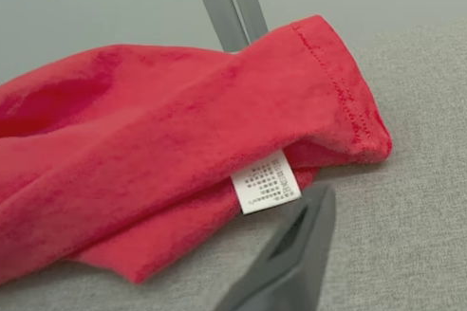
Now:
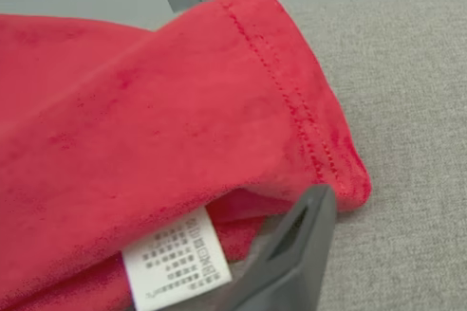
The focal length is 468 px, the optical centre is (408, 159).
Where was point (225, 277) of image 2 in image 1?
[297, 194]
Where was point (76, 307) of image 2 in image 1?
[203, 210]
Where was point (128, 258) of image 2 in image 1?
[235, 181]
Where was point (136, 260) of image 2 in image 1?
[240, 183]
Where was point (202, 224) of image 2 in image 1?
[282, 162]
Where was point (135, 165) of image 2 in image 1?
[241, 122]
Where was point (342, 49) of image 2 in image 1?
[370, 67]
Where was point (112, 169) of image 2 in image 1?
[227, 124]
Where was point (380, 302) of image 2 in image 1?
[398, 215]
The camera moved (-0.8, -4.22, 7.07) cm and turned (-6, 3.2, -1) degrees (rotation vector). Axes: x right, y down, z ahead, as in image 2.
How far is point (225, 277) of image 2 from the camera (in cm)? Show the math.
Match in image 1: (297, 194)
Lens distortion: small
Without the rotation = (297, 194) rotated by (6, -3.2, 1) degrees = (269, 143)
Disparity in y = 143 - 277 = -134 px
Pixels from centre = 143 - 159 = -16 px
Depth = (focal length × move down - pixels from centre × move ahead) / disparity = (468 × (-4.22) - (-16) × 7.07) / (-134) = (-1974.96 - (-113.12)) / (-134) = -1861.84 / (-134) = 13.9 cm
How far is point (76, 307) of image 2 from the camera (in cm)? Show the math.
Match in image 1: (203, 210)
Lens distortion: too large to triangulate
Estimated depth ≈ 12.9 cm
